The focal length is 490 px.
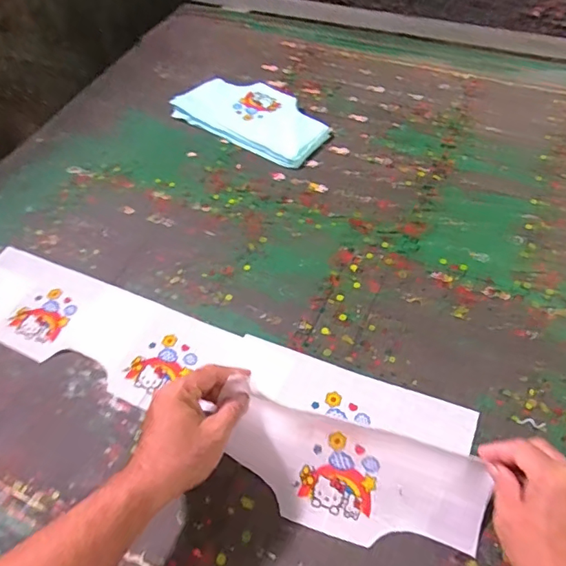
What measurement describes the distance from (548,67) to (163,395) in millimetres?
1007

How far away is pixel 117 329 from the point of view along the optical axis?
0.650 meters

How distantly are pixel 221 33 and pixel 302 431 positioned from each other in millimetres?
897

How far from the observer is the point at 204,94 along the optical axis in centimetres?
92.0

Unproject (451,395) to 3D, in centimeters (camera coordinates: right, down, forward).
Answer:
(19.7, 13.2, 57.5)

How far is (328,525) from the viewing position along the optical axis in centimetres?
50.0

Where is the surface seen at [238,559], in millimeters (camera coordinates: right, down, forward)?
(-44, 274, 487)

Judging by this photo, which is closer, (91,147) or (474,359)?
(474,359)

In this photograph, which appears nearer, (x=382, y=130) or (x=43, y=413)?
(x=43, y=413)

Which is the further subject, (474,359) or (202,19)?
(202,19)

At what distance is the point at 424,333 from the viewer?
62.3 cm

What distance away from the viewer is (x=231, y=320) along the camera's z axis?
65.1 cm

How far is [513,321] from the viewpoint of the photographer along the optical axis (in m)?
0.624

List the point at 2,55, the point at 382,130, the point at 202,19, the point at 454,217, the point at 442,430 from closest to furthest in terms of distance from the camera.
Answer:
the point at 442,430, the point at 454,217, the point at 382,130, the point at 202,19, the point at 2,55

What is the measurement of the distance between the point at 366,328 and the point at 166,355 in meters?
0.258

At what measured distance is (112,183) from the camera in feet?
2.698

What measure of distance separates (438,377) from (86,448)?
1.363 ft

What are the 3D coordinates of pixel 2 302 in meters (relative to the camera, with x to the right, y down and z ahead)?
(-0.388, 0.026, 0.682)

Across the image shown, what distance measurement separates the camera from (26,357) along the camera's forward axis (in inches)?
24.81

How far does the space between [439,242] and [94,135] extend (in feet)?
2.086

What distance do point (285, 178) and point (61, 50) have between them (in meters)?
1.402

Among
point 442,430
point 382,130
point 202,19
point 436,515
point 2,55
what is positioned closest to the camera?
point 436,515

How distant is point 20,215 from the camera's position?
2.557ft
